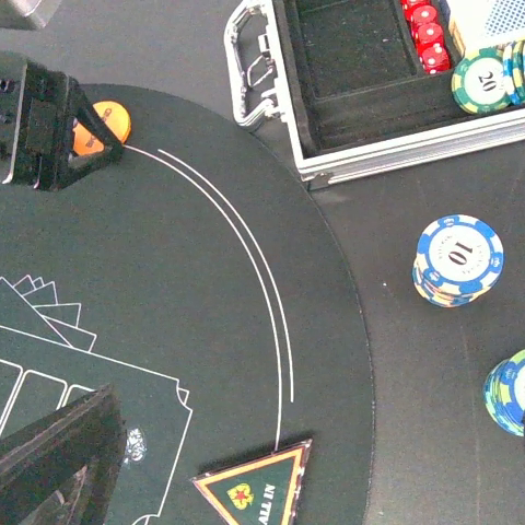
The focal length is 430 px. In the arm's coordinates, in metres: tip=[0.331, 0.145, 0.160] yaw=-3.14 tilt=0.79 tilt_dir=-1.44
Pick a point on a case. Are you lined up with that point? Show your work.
Case: pixel (354, 97)
Spot straight below the gripper: (356, 411)
Offset right in the image ~ 0.006 m
Offset up in the image ~ 0.192 m
Image right, in the arm's axes = (cos(yaw), sin(yaw)) = (cos(-3.14), sin(-3.14)) = (-1.000, -0.002)
Image up, in the arm's axes = (-sin(yaw), cos(yaw)) = (0.002, -1.000)
Move = offset right * image right + offset up * image up = 0.006 * (-1.000, -0.002) + 0.192 * (0.002, -1.000) = (-0.006, -0.192) m
Target = tip + move = (0.331, 0.145) + (-0.006, -0.192) = (0.325, -0.047) m
Distance to move = sqrt((-0.006)**2 + (-0.192)**2) = 0.192 m
Lined up (within 0.02 m)? 0.192 >= 0.02, so no
